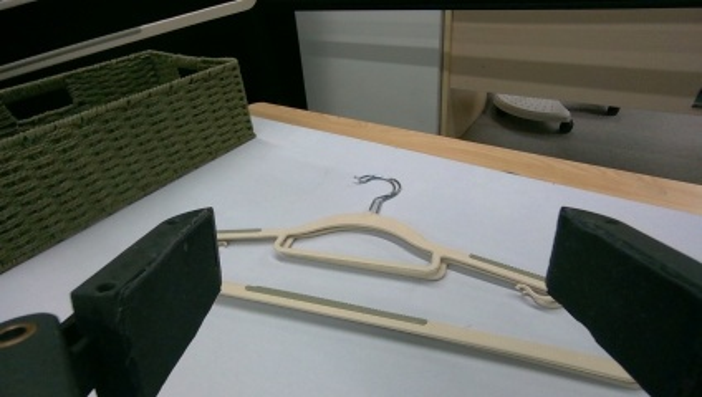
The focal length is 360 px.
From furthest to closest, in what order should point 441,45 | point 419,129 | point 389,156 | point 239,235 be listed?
1. point 419,129
2. point 441,45
3. point 389,156
4. point 239,235

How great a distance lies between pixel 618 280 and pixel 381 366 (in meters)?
0.20

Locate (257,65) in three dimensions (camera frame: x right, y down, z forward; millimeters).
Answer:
(-393, -561, 1516)

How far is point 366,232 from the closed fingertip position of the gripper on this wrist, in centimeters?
25.2

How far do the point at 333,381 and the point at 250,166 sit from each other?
33.5cm

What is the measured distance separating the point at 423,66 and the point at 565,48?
0.52 m

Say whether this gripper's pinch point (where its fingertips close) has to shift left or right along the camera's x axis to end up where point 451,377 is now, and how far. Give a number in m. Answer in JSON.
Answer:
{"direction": "right", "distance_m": 0.057}

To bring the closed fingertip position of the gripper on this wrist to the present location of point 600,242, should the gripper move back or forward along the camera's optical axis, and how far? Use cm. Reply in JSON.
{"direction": "back", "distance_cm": 3.8}

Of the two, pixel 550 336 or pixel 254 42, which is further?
pixel 254 42

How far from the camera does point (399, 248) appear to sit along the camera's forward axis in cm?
33.8

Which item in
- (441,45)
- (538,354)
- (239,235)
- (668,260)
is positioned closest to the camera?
(668,260)

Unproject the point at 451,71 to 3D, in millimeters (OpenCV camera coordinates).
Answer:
(418, -525, 1492)

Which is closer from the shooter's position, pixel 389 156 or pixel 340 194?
pixel 340 194

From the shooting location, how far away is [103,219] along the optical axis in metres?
0.42

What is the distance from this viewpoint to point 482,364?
239mm

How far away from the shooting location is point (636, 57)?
112.5cm

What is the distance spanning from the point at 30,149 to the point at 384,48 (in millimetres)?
1431

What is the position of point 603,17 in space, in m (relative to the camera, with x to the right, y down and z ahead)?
(0.794, -0.568, 1.121)

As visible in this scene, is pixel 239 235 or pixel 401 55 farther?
pixel 401 55

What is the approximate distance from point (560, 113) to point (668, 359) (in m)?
1.95

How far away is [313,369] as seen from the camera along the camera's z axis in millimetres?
248

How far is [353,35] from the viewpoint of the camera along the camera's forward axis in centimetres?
161.6

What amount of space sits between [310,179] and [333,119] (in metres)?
0.24

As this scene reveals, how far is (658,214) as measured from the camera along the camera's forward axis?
0.34 meters

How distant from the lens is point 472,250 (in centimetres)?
32.6

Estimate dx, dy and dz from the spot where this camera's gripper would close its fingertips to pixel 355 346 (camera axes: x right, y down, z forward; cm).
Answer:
(-0.6, 10.1, 14.7)

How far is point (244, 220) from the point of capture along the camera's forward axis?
397mm
